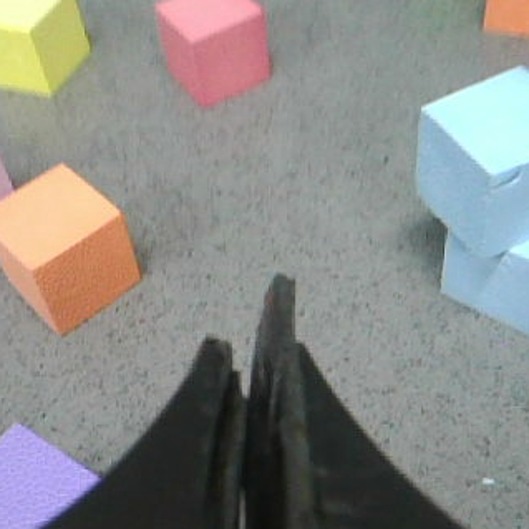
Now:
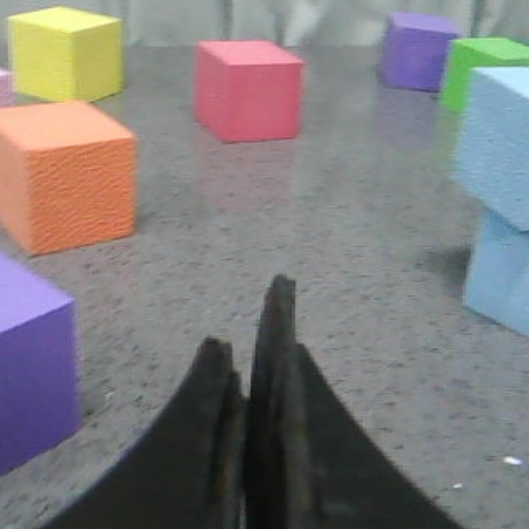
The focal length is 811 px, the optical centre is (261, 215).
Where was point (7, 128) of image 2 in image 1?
[8, 239]
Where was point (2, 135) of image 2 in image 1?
[5, 248]
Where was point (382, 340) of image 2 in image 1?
[374, 360]
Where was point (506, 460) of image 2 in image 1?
[483, 481]
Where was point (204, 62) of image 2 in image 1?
[167, 33]
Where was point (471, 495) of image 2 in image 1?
hidden
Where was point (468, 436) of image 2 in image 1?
[451, 462]
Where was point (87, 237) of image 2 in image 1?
[104, 299]
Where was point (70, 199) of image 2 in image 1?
[80, 283]
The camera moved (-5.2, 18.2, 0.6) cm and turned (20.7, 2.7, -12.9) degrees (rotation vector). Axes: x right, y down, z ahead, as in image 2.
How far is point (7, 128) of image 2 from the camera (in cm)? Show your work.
In image 1: (8, 239)
Lens distortion: small
Corrected for the turn = (8, 239) rotated by (-20.7, -2.7, 12.9) degrees = (-87, 480)
Parallax in y = 480 - 128 = 352 px
Pixels from centre = 480 - 215 = 265 px
Depth = (focal length · move down - pixels from centre · move ahead) / parallax = (811 · 18.2 - 265 · 0.6) / 352 = (14760.2 - 159) / 352 = 14601.2 / 352 = 41.5 cm
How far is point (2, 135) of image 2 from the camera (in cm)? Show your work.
In image 1: (5, 248)
Lens distortion: small
Corrected for the turn = (5, 248) rotated by (-20.7, -2.7, 12.9) degrees = (-94, 489)
Parallax in y = 489 - 135 = 354 px
Pixels from centre = 489 - 215 = 274 px
Depth = (focal length · move down - pixels from centre · move ahead) / parallax = (811 · 18.2 - 274 · 0.6) / 354 = (14760.2 - 164.4) / 354 = 14595.8 / 354 = 41.2 cm
